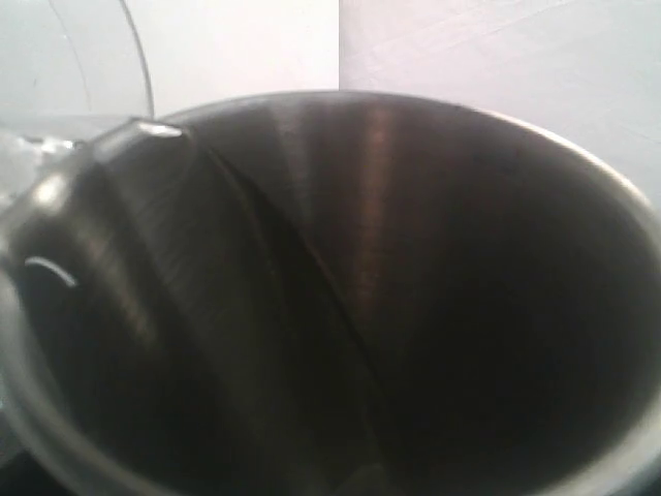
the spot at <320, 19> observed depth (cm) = 90.5
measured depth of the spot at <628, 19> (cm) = 77.2
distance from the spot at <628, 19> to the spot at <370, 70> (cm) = 42.6
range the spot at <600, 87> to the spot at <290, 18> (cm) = 48.6
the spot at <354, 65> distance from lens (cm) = 99.7
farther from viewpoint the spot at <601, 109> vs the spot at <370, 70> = spot at <370, 70>
